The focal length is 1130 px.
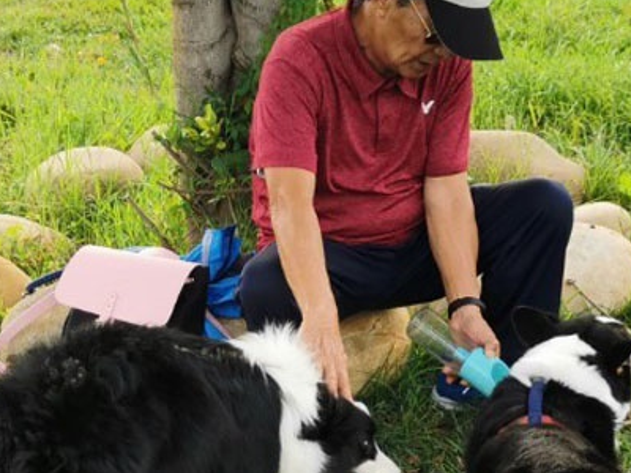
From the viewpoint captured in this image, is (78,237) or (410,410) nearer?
(410,410)

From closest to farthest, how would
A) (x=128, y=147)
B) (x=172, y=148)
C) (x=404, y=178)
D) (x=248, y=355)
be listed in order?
(x=248, y=355)
(x=404, y=178)
(x=172, y=148)
(x=128, y=147)

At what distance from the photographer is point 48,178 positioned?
469cm

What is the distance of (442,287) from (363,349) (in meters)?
0.33

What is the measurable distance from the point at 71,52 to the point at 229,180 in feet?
9.66

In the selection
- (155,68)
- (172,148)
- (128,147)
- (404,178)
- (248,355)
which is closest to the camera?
(248,355)

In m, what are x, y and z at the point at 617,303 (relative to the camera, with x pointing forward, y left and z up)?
(3.91, -1.08, -0.24)

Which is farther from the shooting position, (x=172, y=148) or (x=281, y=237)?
(x=172, y=148)

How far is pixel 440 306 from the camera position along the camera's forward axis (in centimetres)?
386

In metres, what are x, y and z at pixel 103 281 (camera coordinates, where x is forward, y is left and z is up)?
(3.29, 0.59, -0.13)

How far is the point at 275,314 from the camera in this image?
129 inches

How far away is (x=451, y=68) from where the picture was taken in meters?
3.27

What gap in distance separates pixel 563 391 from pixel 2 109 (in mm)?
3696

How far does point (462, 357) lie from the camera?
332 centimetres

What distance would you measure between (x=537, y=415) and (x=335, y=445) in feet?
1.73

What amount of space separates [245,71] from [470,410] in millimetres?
1429

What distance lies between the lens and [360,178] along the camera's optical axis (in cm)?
332

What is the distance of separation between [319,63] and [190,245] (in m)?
1.33

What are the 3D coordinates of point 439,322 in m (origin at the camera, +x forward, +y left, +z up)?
(3.64, -0.40, -0.28)

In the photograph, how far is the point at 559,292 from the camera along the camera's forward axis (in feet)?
11.7

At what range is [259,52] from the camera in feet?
13.0

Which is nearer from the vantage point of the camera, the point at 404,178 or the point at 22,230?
the point at 404,178

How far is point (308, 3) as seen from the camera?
12.9ft
